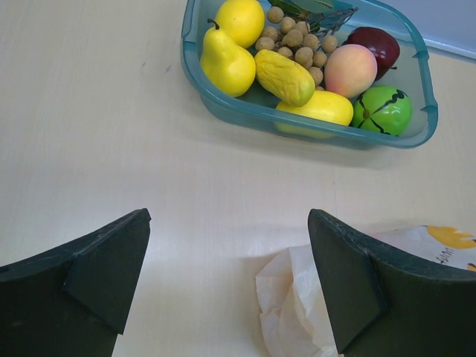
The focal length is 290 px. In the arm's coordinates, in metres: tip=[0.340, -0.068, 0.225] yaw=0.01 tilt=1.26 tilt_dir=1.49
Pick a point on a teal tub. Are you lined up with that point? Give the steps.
Teal tub: at (387, 140)
Where the gripper would land if lowered straight down: (188, 258)
Gap right in the image: about 0.231 m
Gap up in the image: about 0.140 m
Image right, in the arm's axes = (cos(yaw), sin(yaw)) = (cos(0.01), sin(0.01)) = (1.000, 0.010)
Image up, in the arm's axes = (-sin(yaw), cos(yaw)) = (-0.010, 1.000)
Move = gap right * image right + gap up * image up = 0.231 * (1.000, 0.010) + 0.140 * (-0.010, 1.000) = (0.230, 0.142) m
Target = tip + move = (0.340, -0.068) + (0.230, 0.142) = (0.570, 0.074) m
Distance to move = sqrt(0.230^2 + 0.142^2) = 0.270 m
Lined up (within 0.02 m)? 0.270 >= 0.02, so no
